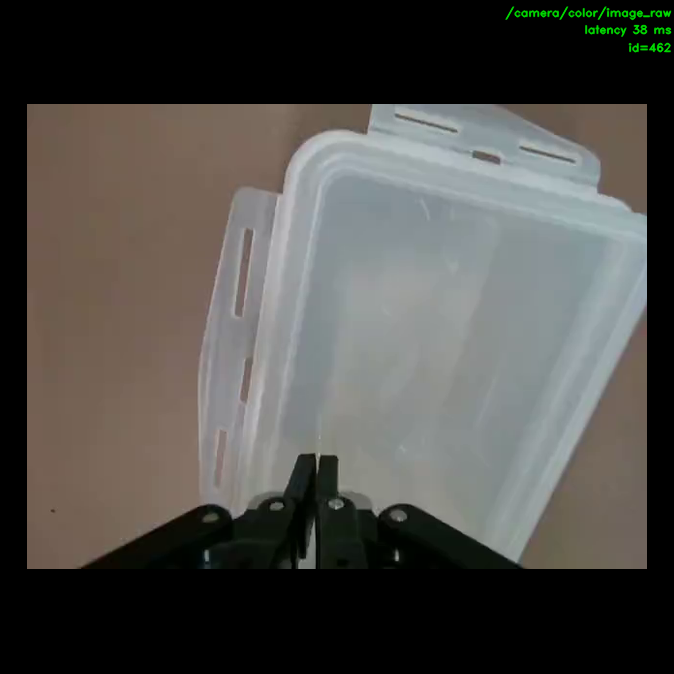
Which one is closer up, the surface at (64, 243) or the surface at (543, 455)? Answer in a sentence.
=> In this photo, of the surface at (64, 243) and the surface at (543, 455), the one closer to the camera is the surface at (64, 243).
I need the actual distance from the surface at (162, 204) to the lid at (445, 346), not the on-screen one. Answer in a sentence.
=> The straight-line distance between the surface at (162, 204) and the lid at (445, 346) is 0.222 meters.
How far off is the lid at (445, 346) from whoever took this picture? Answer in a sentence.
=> The lid at (445, 346) appears at a camera distance of 0.283 meters.
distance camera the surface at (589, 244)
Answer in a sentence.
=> The z-distance from the camera to the surface at (589, 244) is 0.251 meters.
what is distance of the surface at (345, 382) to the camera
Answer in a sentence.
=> From the viewpoint of this photo, the surface at (345, 382) is 0.289 meters away.
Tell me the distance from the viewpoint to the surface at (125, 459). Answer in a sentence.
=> In this image, the depth of the surface at (125, 459) is roughly 0.313 meters.
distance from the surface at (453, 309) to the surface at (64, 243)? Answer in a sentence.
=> The estimated distance from the surface at (64, 243) to the surface at (453, 309) is 0.274 meters.
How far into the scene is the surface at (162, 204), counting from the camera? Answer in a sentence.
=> The surface at (162, 204) lies at roughly 0.247 meters from the camera.
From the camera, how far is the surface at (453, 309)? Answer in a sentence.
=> The surface at (453, 309) has a depth from the camera of 0.272 meters.
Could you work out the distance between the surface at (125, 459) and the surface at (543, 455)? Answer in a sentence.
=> The surface at (543, 455) lies at a distance from the surface at (125, 459) of about 0.351 meters.
